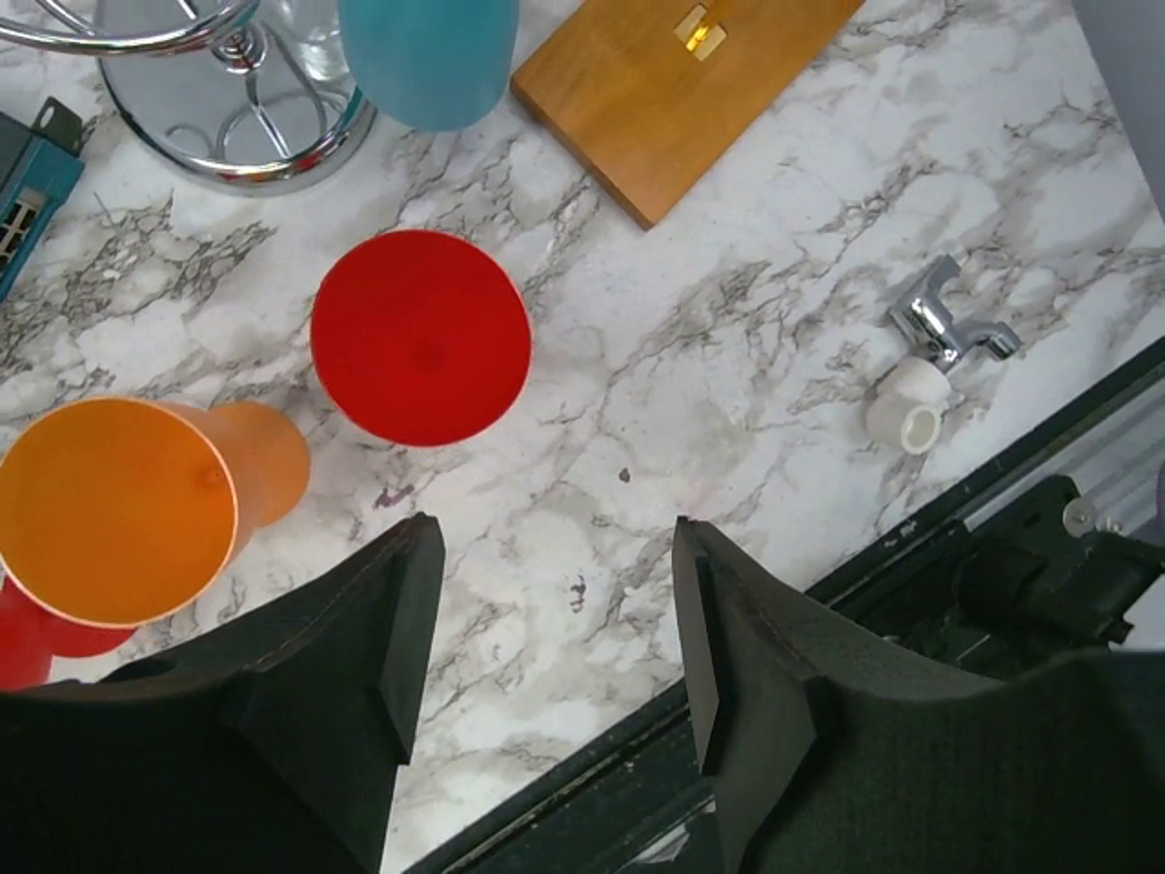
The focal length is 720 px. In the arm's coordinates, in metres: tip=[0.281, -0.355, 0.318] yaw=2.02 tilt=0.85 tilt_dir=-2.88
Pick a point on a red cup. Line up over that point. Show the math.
Red cup: at (423, 337)
Going straight down, the gripper lands at: (477, 456)
Offset right in the image ~ -0.029 m
Offset up in the image ~ 0.056 m
Image right, in the arm's axes = (cos(yaw), sin(yaw)) = (cos(2.02), sin(2.02)) = (-0.434, 0.901)
Image up, in the arm's axes = (-sin(yaw), cos(yaw)) = (-0.901, -0.434)
Move = offset right * image right + offset up * image up = -0.029 * (-0.434, 0.901) + 0.056 * (-0.901, -0.434) = (-0.038, -0.050) m
Goal = tip + move = (0.281, -0.355) + (-0.038, -0.050) = (0.243, -0.405) m
Distance to move = sqrt((-0.038)**2 + (-0.050)**2) = 0.063 m
Lined up to begin with (within 0.02 m)? 0.063 >= 0.02, so no
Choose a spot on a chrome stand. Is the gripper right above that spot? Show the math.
Chrome stand: at (241, 91)
Going straight down, the gripper lands at: (477, 456)
Offset right in the image ~ -0.128 m
Offset up in the image ~ 0.202 m
Image right, in the arm's axes = (cos(yaw), sin(yaw)) = (cos(2.02), sin(2.02)) = (-0.434, 0.901)
Image up, in the arm's axes = (-sin(yaw), cos(yaw)) = (-0.901, -0.434)
Move = offset right * image right + offset up * image up = -0.128 * (-0.434, 0.901) + 0.202 * (-0.901, -0.434) = (-0.126, -0.203) m
Goal = tip + move = (0.281, -0.355) + (-0.126, -0.203) = (0.155, -0.558) m
Distance to move = sqrt((-0.126)**2 + (-0.203)**2) = 0.239 m
Lined up (within 0.02 m)? 0.239 >= 0.02, so no
